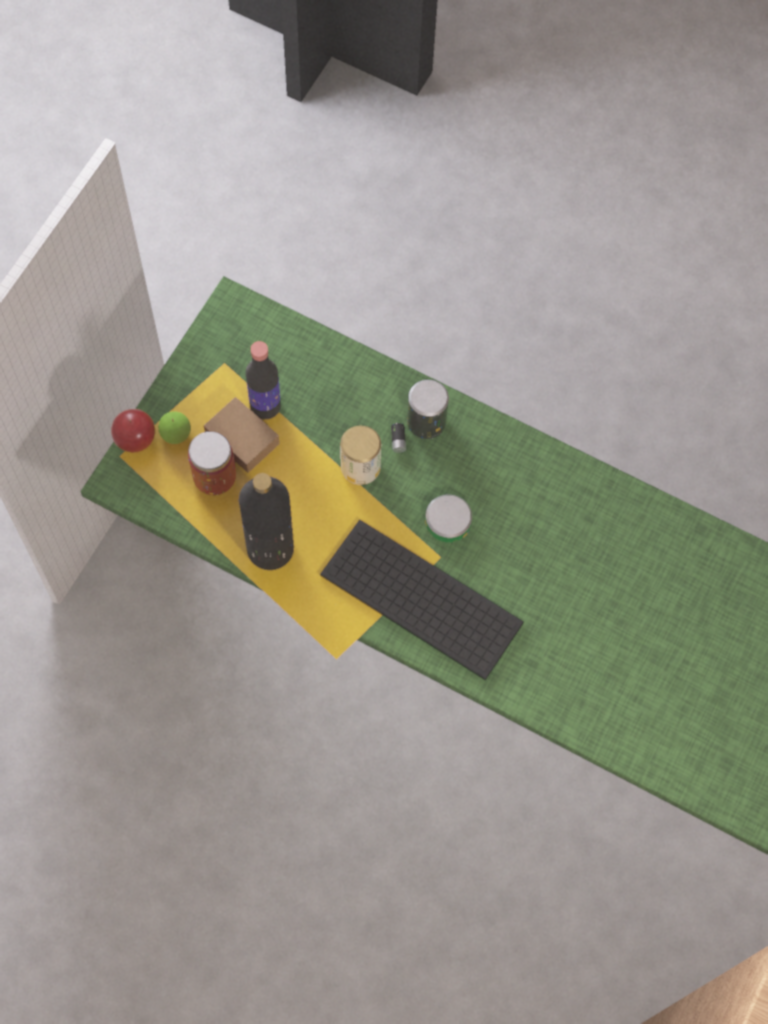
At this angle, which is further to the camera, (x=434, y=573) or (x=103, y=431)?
(x=103, y=431)

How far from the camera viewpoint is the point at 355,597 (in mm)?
3068

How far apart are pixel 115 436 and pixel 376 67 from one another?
1.860 metres

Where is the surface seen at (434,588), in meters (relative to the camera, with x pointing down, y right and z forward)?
(0.139, 0.092, 3.067)

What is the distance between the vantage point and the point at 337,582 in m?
3.072

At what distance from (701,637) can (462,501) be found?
19.62 inches

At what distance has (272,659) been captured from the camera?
3.992 metres

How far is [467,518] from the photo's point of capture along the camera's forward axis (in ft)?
10.175

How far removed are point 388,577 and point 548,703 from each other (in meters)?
0.366

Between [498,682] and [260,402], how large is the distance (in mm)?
678

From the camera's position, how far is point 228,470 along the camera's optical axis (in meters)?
3.073

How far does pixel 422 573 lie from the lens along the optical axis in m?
3.081

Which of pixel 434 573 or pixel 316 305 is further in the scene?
pixel 316 305

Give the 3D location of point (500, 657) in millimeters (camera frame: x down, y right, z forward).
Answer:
(260, 208, 3026)

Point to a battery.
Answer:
(398, 437)

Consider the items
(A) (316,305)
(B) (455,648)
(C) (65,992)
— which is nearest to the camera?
(B) (455,648)

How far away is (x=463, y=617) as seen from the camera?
119.98 inches

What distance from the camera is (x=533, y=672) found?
3029 mm
